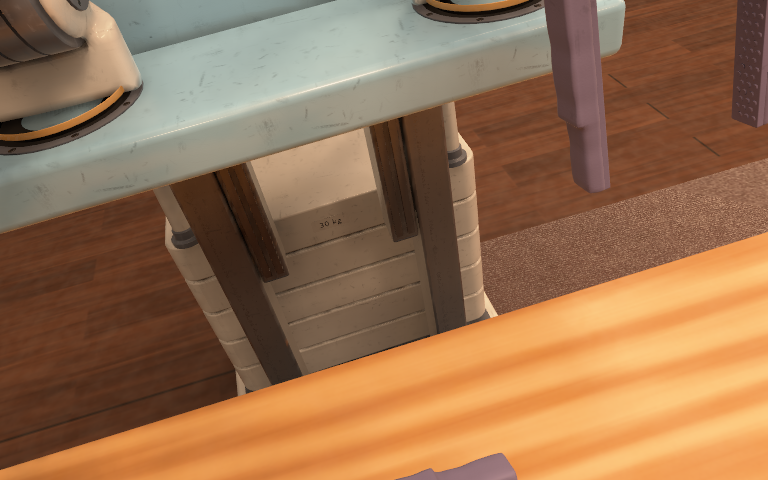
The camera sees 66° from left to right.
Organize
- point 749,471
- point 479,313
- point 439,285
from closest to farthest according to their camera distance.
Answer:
point 749,471, point 439,285, point 479,313

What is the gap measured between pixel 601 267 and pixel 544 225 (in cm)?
22.3

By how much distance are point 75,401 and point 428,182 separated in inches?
46.96

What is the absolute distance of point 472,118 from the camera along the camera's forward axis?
2243 mm

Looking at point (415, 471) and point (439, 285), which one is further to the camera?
point (439, 285)

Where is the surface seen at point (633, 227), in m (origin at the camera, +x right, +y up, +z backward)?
(0.709, 0.036, -1.668)

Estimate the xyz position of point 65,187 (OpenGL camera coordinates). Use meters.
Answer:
(-0.234, 0.039, -0.432)

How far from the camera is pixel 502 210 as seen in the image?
181.7 centimetres

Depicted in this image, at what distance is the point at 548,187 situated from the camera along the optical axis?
1869 millimetres

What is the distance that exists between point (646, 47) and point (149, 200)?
2.095m

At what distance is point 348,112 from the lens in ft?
1.491

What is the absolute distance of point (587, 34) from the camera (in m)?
0.241

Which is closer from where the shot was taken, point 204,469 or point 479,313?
point 204,469

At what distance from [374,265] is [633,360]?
0.588m

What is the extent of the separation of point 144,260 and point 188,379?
21.69 inches

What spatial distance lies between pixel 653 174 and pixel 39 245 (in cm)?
205.5

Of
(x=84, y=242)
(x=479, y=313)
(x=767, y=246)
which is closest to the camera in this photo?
(x=767, y=246)

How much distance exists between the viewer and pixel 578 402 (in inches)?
19.04

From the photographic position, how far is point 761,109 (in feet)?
0.939

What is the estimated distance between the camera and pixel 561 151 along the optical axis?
6.574ft

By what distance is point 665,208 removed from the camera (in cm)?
170.8

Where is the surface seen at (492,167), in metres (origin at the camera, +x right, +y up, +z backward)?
(0.368, 0.246, -1.991)

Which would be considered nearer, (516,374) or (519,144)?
(516,374)
